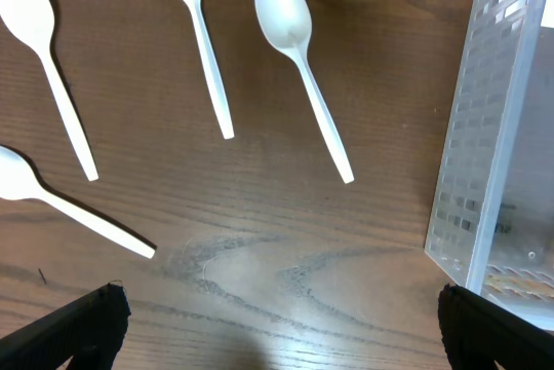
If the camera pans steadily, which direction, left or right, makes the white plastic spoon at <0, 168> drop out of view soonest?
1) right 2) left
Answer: 1
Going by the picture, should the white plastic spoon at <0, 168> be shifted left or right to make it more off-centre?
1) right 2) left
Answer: 2
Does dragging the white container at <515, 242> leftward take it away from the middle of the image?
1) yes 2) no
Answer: 2
